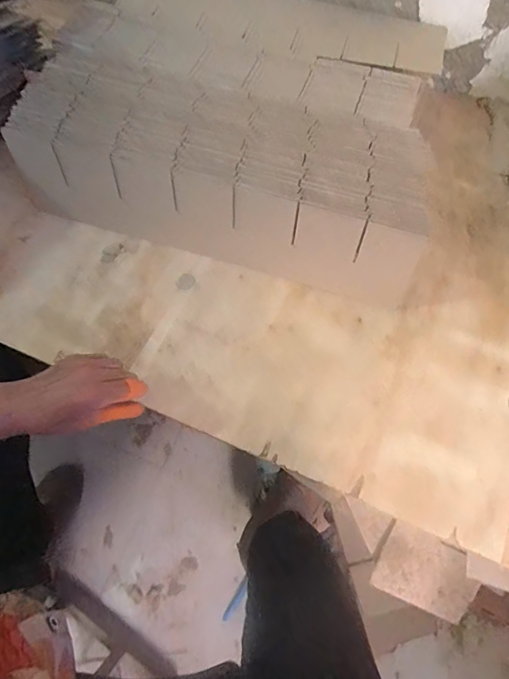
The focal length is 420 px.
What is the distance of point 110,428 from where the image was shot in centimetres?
84.2

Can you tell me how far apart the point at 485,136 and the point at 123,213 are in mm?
636

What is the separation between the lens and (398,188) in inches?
19.15

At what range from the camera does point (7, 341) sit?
56.9 centimetres

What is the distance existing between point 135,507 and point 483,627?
627mm

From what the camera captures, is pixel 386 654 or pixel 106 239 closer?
pixel 106 239

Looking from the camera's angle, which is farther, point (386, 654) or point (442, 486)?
point (386, 654)

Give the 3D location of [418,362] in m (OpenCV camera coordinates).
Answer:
(0.215, 0.029, 0.540)

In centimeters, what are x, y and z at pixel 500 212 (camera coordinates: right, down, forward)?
(38.8, -20.0, 63.0)

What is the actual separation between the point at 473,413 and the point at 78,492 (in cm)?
68.9

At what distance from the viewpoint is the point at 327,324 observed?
573 mm

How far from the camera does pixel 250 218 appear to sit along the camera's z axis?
569 millimetres

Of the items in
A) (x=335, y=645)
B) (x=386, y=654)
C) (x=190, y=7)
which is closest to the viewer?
(x=335, y=645)

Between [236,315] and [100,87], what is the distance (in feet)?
1.230

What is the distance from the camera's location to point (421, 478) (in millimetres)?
480

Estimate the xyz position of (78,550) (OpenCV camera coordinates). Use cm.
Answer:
(-30.8, 36.9, 78.3)

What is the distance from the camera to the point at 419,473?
0.482 metres

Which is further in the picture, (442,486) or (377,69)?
(377,69)

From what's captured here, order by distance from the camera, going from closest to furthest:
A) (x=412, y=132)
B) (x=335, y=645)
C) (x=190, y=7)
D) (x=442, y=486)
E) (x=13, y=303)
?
(x=335, y=645) → (x=442, y=486) → (x=412, y=132) → (x=13, y=303) → (x=190, y=7)

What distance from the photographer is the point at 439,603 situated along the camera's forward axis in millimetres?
546

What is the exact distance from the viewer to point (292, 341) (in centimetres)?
57.2

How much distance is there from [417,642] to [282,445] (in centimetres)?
48.1

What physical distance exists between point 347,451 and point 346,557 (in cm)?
33.2
